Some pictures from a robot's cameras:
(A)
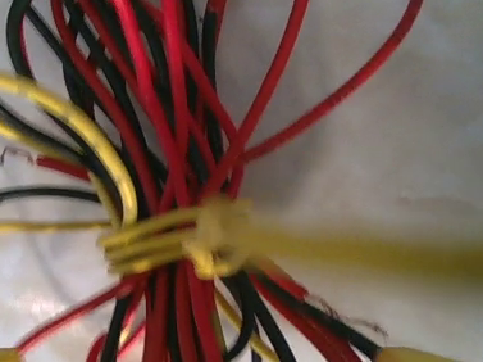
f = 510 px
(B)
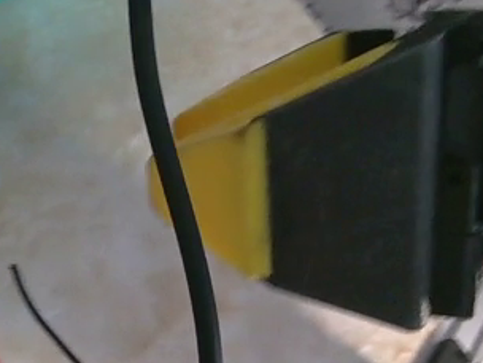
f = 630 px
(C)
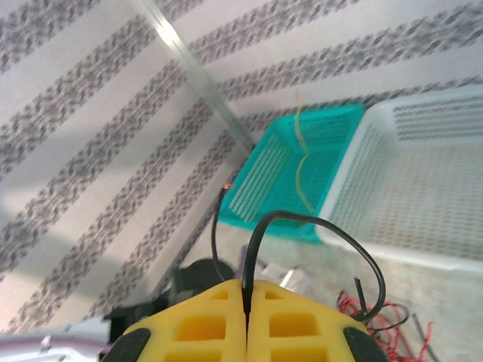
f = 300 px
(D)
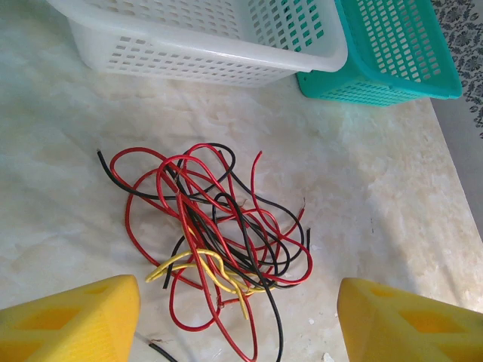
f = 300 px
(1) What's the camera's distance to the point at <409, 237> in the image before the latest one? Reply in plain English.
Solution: About 50.4 centimeters.
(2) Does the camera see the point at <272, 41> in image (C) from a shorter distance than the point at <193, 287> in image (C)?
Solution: No.
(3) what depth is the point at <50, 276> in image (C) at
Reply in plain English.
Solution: The camera is 65.8 centimeters from the point at <50, 276> in image (C).
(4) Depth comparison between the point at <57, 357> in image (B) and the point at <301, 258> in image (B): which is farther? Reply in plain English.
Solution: Looks like the point at <57, 357> in image (B).
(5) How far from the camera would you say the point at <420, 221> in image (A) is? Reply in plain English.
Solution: 14.2 centimeters.
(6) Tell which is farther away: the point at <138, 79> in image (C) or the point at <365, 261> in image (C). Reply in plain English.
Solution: That's the point at <138, 79> in image (C).
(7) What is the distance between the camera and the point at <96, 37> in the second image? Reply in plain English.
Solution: The point at <96, 37> in the second image sits about 48.0 centimeters away.
